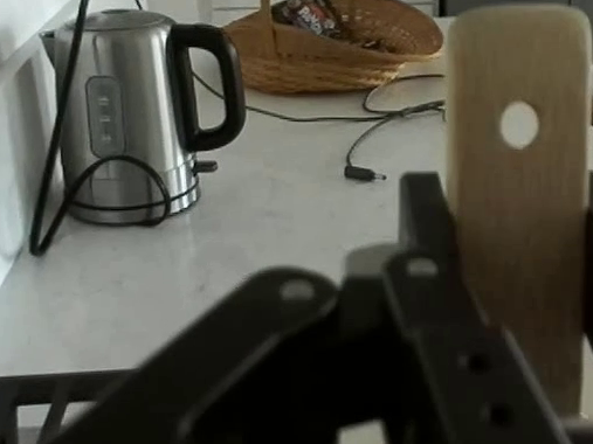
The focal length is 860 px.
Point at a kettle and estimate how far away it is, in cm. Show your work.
Location: (135, 136)
Edges: (135, 11), (164, 217)
Span in the image = √((164 - 135)² + (217 - 11)²) = 208 px
Physical span ≈ 19.9 cm
Distance from the camera = focal length · physical span / span in the image = 860 · 19.9 / 208 = 82.3 cm
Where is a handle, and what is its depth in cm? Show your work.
Location: (192, 36)
Edges: (200, 25), (217, 147)
Span in the image = √((217 - 200)² + (147 - 25)²) = 123 px
Physical span ≈ 12.2 cm
Distance from the camera = focal length · physical span / span in the image = 860 · 12.2 / 123 = 85.3 cm
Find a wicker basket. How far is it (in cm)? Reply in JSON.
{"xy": [296, 63], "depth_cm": 116.1}
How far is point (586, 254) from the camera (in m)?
0.147
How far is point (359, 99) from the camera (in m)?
1.171
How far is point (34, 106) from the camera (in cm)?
83.6
